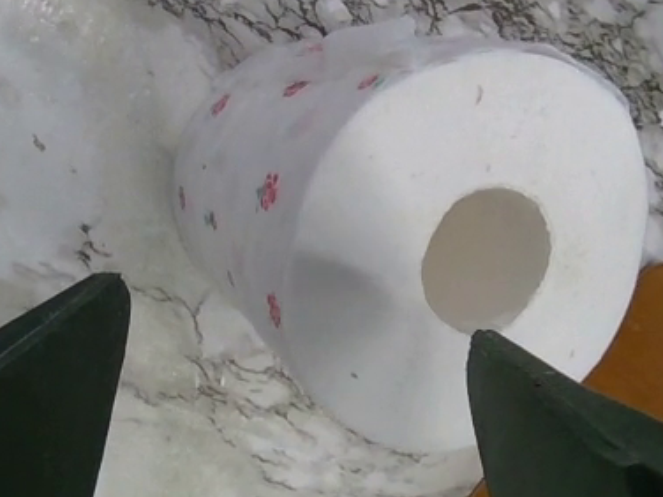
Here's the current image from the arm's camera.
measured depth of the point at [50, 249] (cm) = 24
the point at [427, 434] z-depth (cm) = 18
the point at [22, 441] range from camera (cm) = 10
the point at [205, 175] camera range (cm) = 21
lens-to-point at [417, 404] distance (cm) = 18
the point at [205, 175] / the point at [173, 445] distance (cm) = 13
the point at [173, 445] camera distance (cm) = 28
